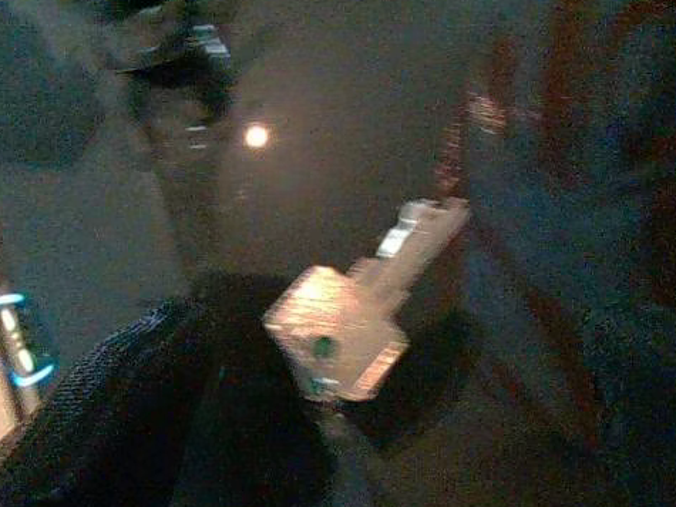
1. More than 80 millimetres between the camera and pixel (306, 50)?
Yes.
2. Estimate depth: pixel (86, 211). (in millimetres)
About 145 millimetres.
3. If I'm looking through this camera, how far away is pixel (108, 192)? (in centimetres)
About 14.6 centimetres.
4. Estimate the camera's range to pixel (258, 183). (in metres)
About 0.148 metres.
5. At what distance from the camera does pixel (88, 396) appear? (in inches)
About 2.8 inches.
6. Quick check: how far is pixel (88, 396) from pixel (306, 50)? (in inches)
About 4.3 inches.
